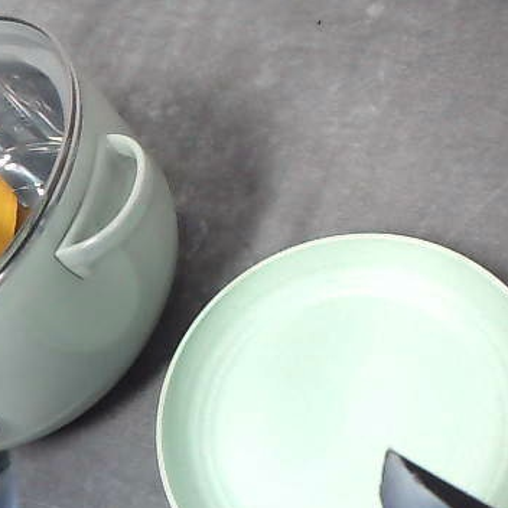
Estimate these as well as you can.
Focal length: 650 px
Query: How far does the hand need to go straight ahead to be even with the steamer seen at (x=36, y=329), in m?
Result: 0.189 meters
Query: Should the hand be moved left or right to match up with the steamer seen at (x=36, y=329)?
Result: left
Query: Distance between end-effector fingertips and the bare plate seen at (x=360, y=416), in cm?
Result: 22.4 centimeters
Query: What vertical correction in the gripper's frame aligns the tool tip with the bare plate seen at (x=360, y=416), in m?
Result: down by 0.088 meters
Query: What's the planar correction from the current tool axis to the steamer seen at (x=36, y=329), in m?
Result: left by 0.080 meters, down by 0.039 meters
